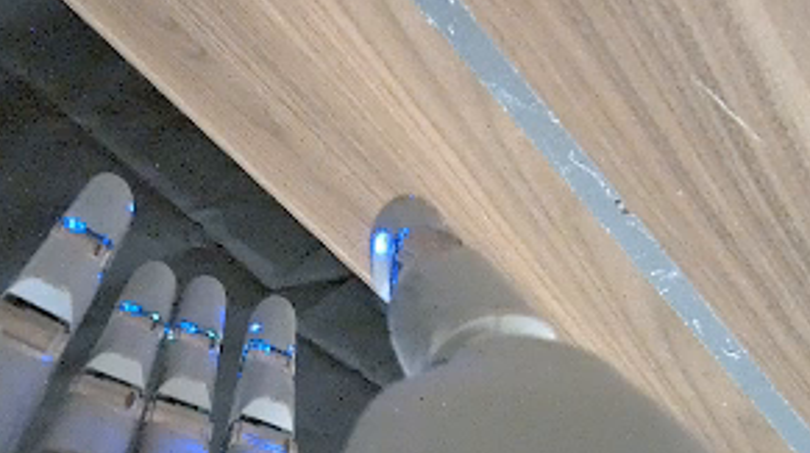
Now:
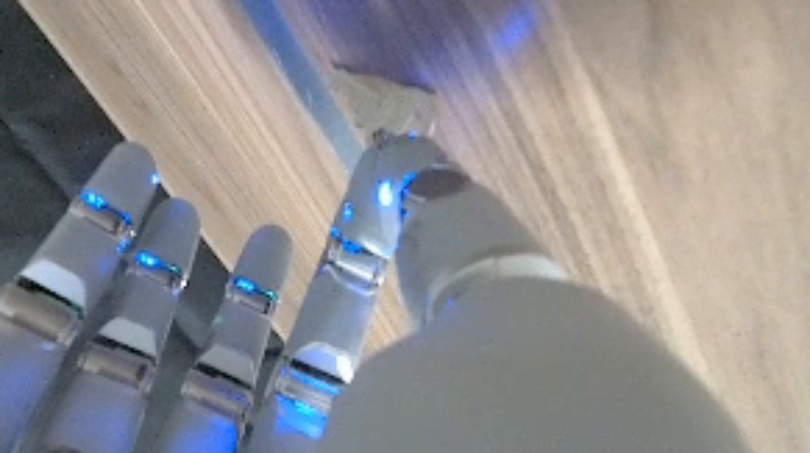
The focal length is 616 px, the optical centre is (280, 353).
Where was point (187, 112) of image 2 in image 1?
[251, 34]
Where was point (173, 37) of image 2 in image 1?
out of view
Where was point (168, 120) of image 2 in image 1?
[230, 59]
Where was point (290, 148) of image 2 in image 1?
[362, 17]
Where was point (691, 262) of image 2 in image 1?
out of view
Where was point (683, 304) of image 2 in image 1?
out of view
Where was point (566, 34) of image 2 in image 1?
out of view
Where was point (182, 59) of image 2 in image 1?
out of view
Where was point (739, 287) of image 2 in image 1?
out of view
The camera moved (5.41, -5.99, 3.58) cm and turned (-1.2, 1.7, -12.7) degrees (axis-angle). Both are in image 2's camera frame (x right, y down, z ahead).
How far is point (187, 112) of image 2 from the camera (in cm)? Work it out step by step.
Same point in image 1: (251, 34)
Lens distortion: small, but non-square pixels can throw off triangulation
Depth ~ 28.8 cm
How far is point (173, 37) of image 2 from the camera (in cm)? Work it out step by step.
Same point in image 1: out of view, so can't triangulate
Depth ~ 24.3 cm
